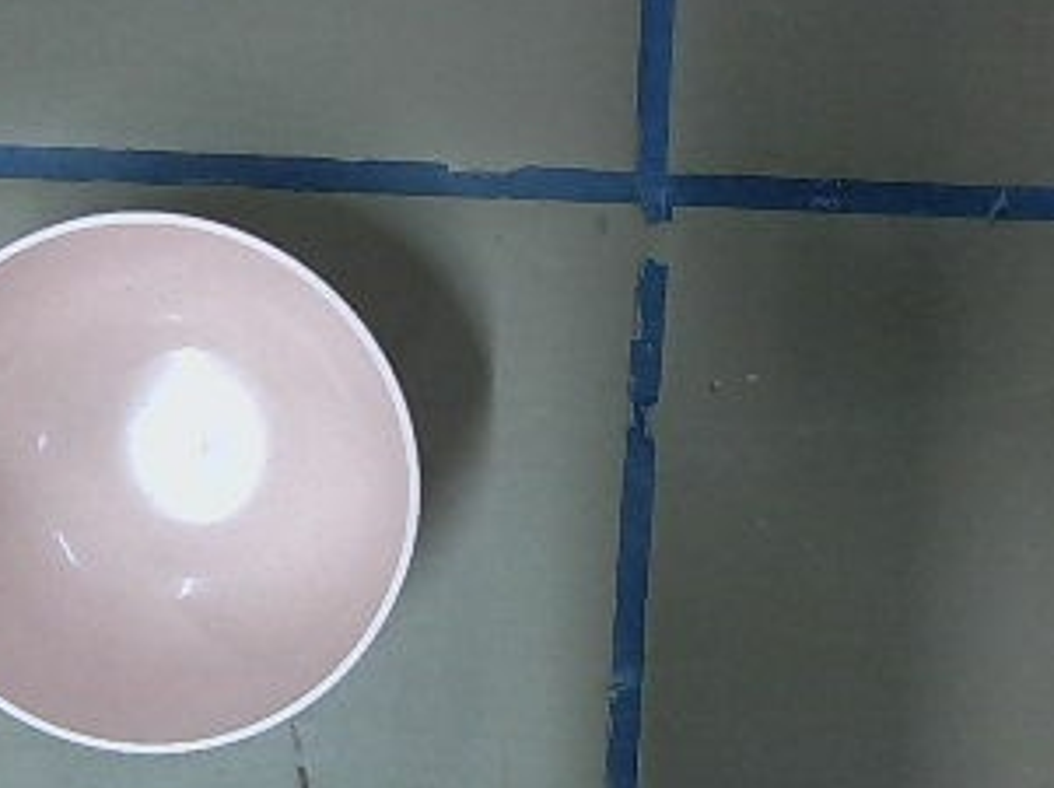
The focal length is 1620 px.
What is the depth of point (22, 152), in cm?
49.8
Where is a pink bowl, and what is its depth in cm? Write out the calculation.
Pixel: (148, 488)
Endpoints: (145, 215), (145, 751)
Span in the image = 751 - 215 = 536 px
Real span ≈ 15.4 cm
Distance = focal length × real span / span in the image = 1620 × 15.4 / 536 = 46.5 cm
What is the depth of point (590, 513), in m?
0.51
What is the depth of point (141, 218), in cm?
44.8
